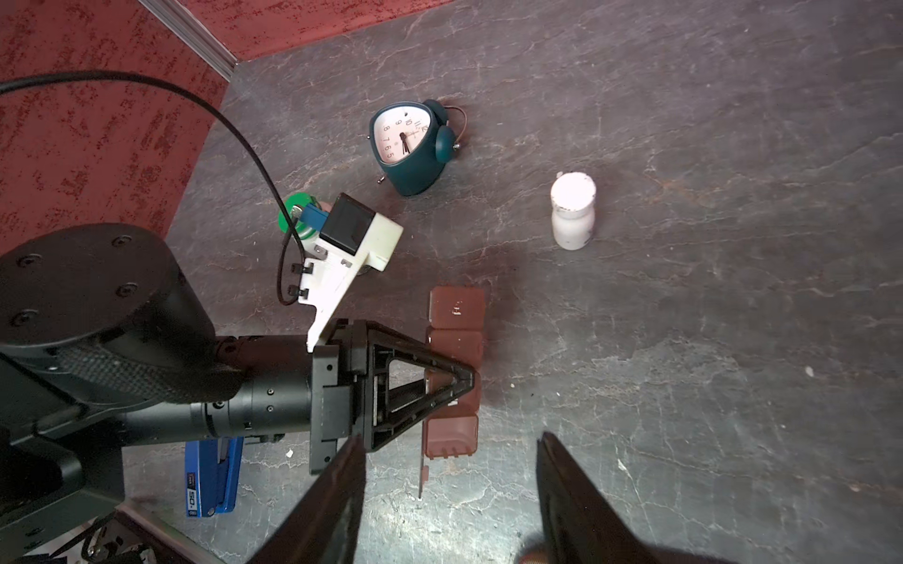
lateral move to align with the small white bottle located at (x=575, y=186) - 4 inches to the right
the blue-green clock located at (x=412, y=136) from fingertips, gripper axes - 1 inch to the left, 2 inches up, 12 inches forward
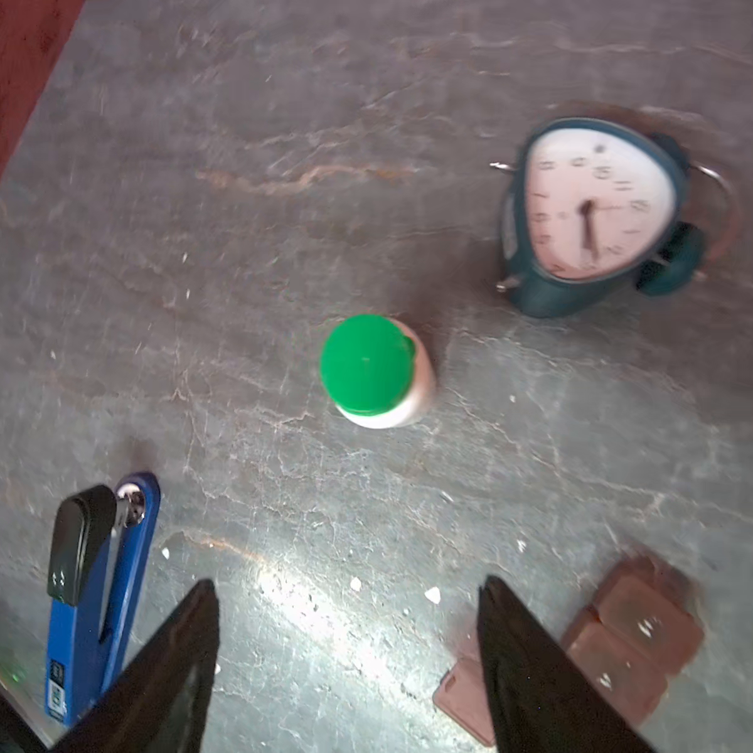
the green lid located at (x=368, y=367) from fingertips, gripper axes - 0 inches to the right, 0 inches up, 4 inches forward
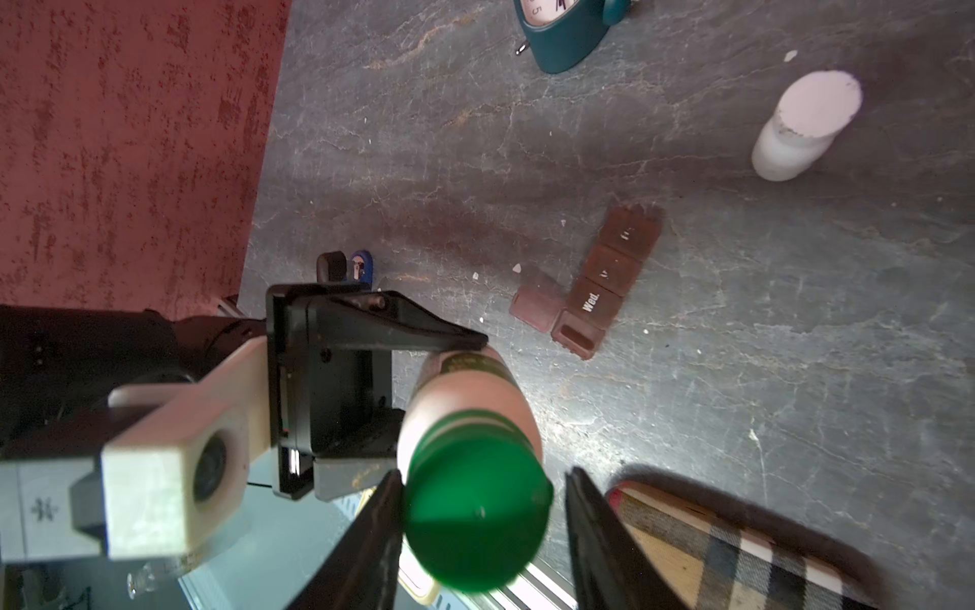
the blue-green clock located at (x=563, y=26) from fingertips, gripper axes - 3 inches to the right, 6 inches up, 10 inches forward
